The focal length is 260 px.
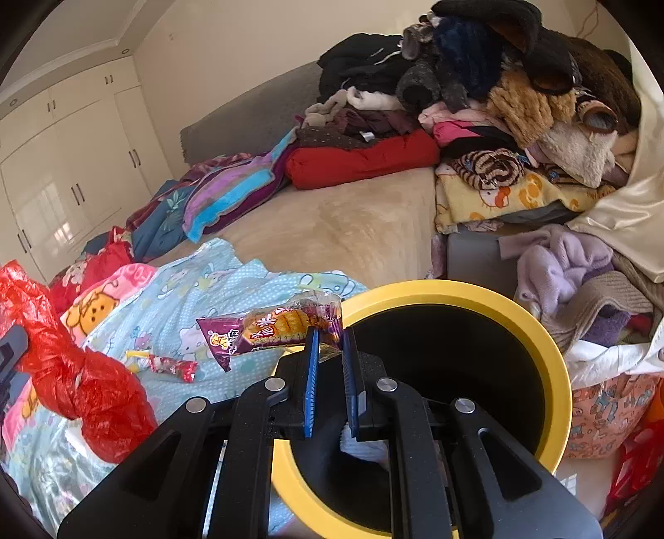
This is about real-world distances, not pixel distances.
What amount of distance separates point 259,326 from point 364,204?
1.684 feet

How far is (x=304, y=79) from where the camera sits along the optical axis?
1.196 meters

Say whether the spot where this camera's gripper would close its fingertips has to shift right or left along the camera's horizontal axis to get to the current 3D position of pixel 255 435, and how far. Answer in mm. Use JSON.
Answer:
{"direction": "left", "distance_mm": 21}

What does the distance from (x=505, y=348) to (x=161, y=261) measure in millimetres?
958

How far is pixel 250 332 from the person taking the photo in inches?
4.90

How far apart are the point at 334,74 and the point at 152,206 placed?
1.200 meters

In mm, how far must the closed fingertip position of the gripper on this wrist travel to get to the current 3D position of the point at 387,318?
166

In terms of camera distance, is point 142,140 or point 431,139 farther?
point 142,140

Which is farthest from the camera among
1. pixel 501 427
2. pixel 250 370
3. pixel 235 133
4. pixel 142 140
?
pixel 142 140

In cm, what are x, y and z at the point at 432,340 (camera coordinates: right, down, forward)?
(12.2, 8.1, 27.8)

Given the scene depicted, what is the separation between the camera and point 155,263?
2.507 feet

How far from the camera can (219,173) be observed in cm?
81.3

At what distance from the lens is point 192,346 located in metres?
0.345

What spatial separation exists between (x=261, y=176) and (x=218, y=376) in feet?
2.411

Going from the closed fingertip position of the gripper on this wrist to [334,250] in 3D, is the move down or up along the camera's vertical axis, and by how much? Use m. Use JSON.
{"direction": "up", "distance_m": 0.076}

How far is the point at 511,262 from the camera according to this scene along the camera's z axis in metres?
0.602

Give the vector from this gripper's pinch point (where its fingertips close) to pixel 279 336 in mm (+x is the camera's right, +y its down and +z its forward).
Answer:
(-27, -4, -3)

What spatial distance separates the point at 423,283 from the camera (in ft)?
0.899

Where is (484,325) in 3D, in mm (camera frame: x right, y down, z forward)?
(166, 57, 232)

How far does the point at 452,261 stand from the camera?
0.735 m

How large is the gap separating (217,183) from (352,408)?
0.880 m

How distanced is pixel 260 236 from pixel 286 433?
58.9 cm

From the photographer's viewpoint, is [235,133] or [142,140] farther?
[142,140]

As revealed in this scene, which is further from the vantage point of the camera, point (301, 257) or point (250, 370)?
point (301, 257)

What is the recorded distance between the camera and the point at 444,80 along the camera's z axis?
0.540 m

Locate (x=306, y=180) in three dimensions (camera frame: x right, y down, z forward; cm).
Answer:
(-7.7, -29.8, 79.5)

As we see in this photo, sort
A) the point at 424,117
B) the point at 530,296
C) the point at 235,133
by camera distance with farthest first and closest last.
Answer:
the point at 235,133
the point at 424,117
the point at 530,296
